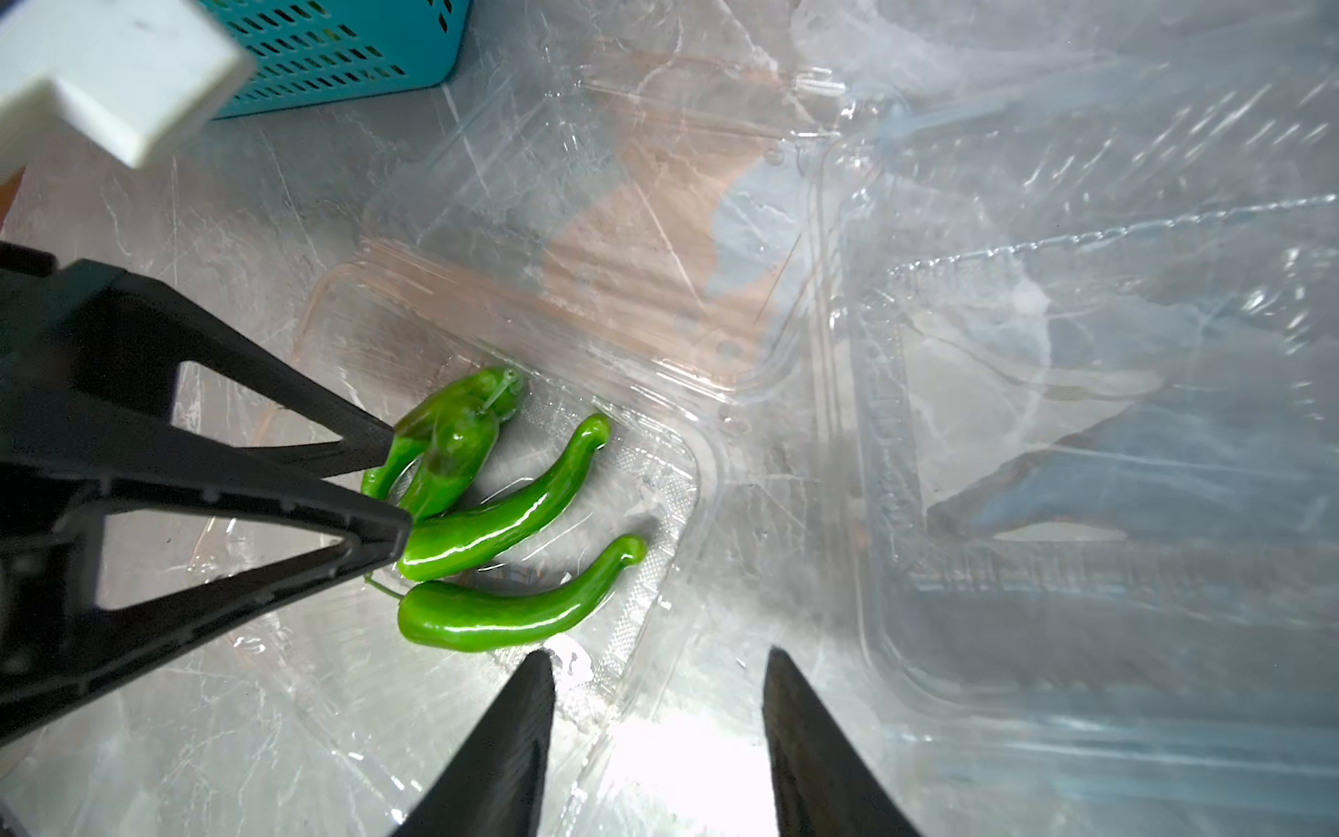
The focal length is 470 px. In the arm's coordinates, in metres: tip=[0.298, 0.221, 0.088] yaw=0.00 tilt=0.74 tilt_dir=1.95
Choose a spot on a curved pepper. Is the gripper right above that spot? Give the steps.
Curved pepper: at (453, 617)
Where the gripper would land: (727, 610)
Gap right in the image: about -0.103 m
Gap up in the image: about -0.006 m
Image right, in the arm's axes = (cos(yaw), sin(yaw)) = (cos(0.00), sin(0.00)) = (1.000, 0.000)
Image up, in the arm's axes = (-sin(yaw), cos(yaw)) = (0.000, 1.000)
Move = gap right * image right + gap up * image up = -0.103 * (1.000, 0.000) + (-0.006) * (0.000, 1.000) = (-0.103, -0.006) m
Target = tip + move = (0.298, 0.221) + (-0.103, -0.006) = (0.195, 0.215) m
Length of the move = sqrt((-0.103)^2 + (-0.006)^2) = 0.103 m
Lined up (within 0.02 m)? 0.103 >= 0.02, so no
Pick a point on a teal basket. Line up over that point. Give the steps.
Teal basket: at (332, 50)
Where the gripper would land: (727, 610)
Gap right in the image: about -0.184 m
Gap up in the image: about 0.240 m
Image right, in the arm's axes = (cos(yaw), sin(yaw)) = (cos(0.00), sin(0.00)) = (1.000, 0.000)
Image up, in the arm's axes = (-sin(yaw), cos(yaw)) = (0.000, 1.000)
Move = gap right * image right + gap up * image up = -0.184 * (1.000, 0.000) + 0.240 * (0.000, 1.000) = (-0.184, 0.240) m
Target = tip + move = (0.298, 0.221) + (-0.184, 0.240) = (0.114, 0.461) m
Length of the move = sqrt((-0.184)^2 + 0.240^2) = 0.302 m
Already lined up (within 0.02 m)? 0.302 >= 0.02, so no
